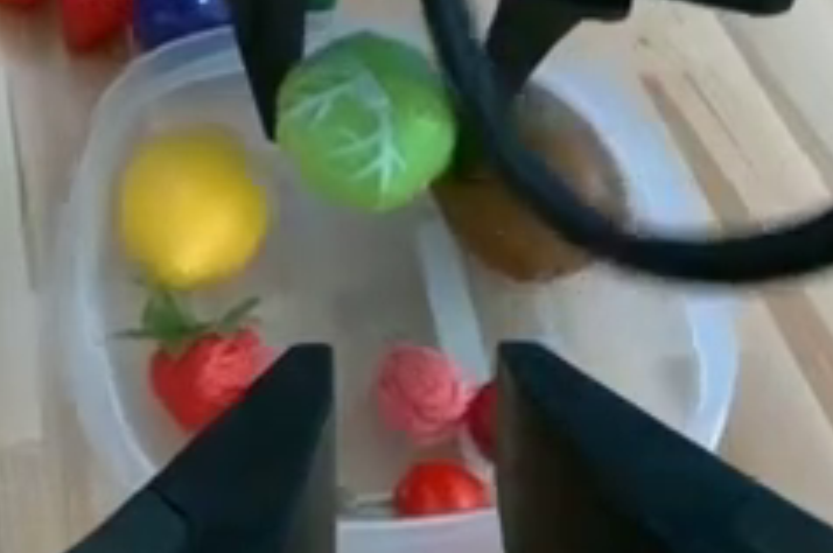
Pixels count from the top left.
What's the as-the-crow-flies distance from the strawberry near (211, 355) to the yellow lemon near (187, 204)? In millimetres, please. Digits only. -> 44
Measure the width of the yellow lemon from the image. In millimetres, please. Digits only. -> 42
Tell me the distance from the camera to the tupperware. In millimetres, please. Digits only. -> 354
